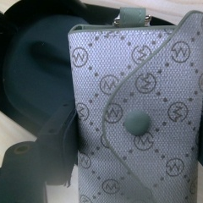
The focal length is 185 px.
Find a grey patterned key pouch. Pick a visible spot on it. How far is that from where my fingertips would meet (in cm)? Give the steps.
Where the fingertips would meet: at (131, 112), depth ≈ 11.2 cm
Grey patterned key pouch: at (139, 114), depth ≈ 7.5 cm
Forward = object depth − fingertip depth = 7.5 − 11.2 = -3.7 cm
Right of the fingertips ≈ 0.0 cm
Down from the fingertips ≈ -0.1 cm
Total distance = √(forward² + right² + down²) = √((-3.7)² + 0.0² + (-0.1)²) = 3.7 cm
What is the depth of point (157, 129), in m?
0.077
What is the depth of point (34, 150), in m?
0.064
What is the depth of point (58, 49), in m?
0.235
